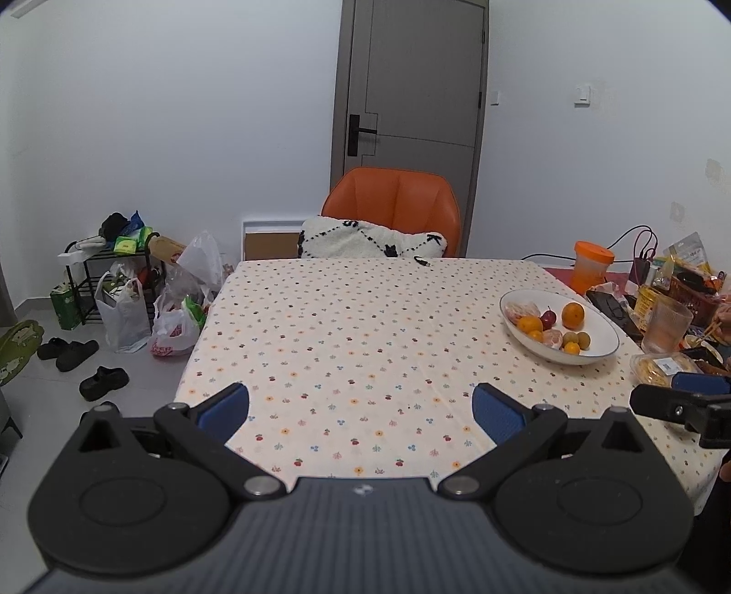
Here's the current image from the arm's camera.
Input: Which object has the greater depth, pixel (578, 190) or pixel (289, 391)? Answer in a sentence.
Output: In terms of distance to the camera, between pixel (578, 190) and pixel (289, 391) the larger belongs to pixel (578, 190).
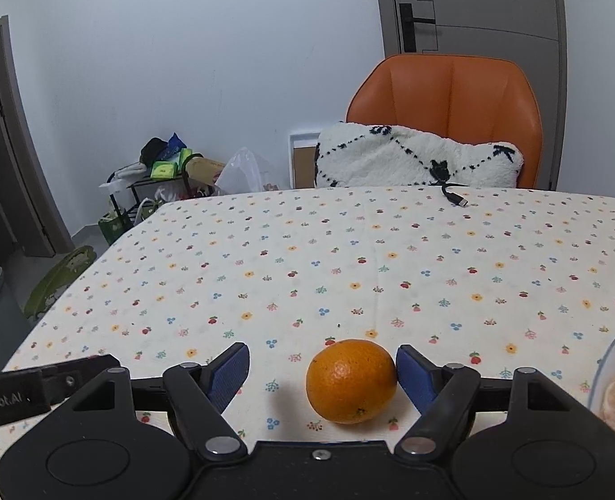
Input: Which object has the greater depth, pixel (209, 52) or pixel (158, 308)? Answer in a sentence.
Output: In terms of distance to the camera, between pixel (209, 52) and pixel (158, 308) the larger belongs to pixel (209, 52).
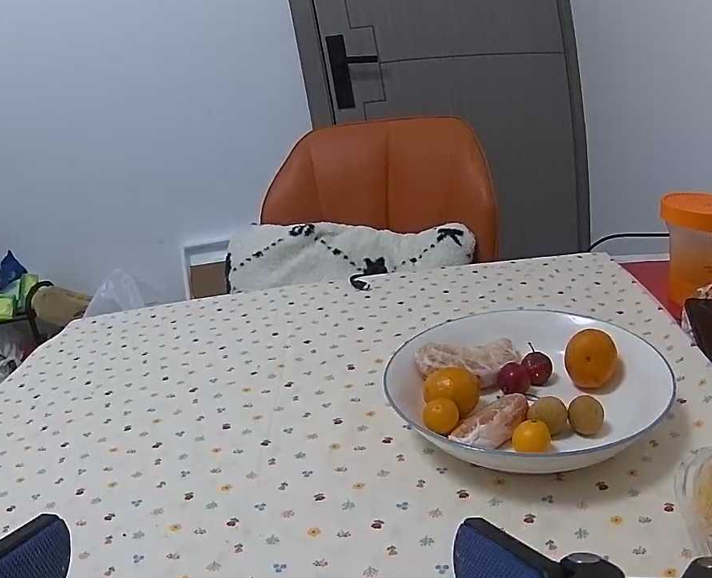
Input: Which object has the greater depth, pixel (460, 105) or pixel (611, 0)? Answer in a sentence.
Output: In terms of distance to the camera, between pixel (460, 105) and pixel (611, 0) the larger belongs to pixel (460, 105).
